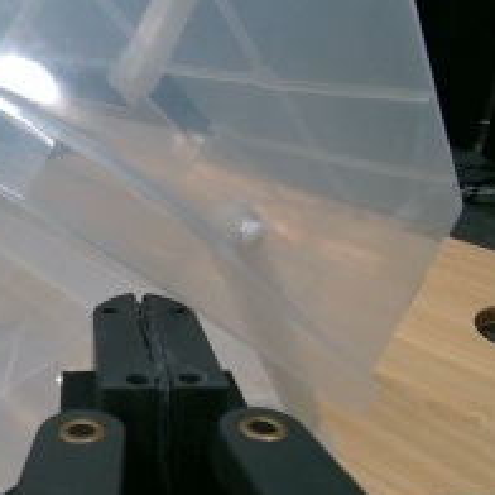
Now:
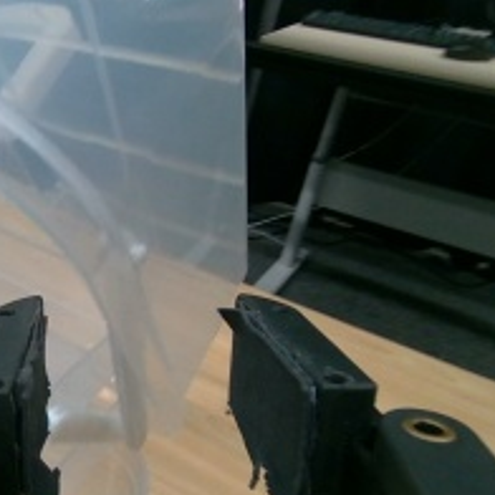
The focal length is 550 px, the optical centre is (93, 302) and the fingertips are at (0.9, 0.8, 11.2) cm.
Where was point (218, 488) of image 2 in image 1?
[439, 485]
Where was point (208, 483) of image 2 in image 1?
[428, 479]
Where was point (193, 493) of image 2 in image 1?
[401, 486]
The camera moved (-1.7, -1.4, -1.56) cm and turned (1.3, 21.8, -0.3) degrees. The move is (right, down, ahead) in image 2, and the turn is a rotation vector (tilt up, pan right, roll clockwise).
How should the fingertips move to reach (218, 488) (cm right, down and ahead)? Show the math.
In image 1: (439, 485)
Lens distortion: small, but the point shifts too little to triangulate reliably
Depth by eye ≈ 34.6 cm
Right of the camera = (x - centre x) × depth / focal length = (218 - 93) × 34.6 / 550 = 7.9 cm
Down from the camera = (y - centre y) × depth / focal length = (488 - 302) × 34.6 / 550 = 11.7 cm
From the fingertips = (right, down, depth) - fingertips = (7.9, 11.7, 34.6) - (0.9, 0.8, 11.2) = (7.0, 10.9, 23.4) cm
Between the fingers? no
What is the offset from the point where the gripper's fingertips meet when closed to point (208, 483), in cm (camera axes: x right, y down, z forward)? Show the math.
In image 1: (428, 479)
Lens distortion: small, but the point shifts too little to triangulate reliably
Depth by eye ≈ 34.7 cm
Right of the camera = (x - centre x) × depth / focal length = (208 - 93) × 34.7 / 550 = 7.3 cm
Down from the camera = (y - centre y) × depth / focal length = (483 - 302) × 34.7 / 550 = 11.4 cm
From the fingertips = (right, down, depth) - fingertips = (7.3, 11.4, 34.7) - (0.9, 0.8, 11.2) = (6.4, 10.6, 23.5) cm
Between the fingers? no
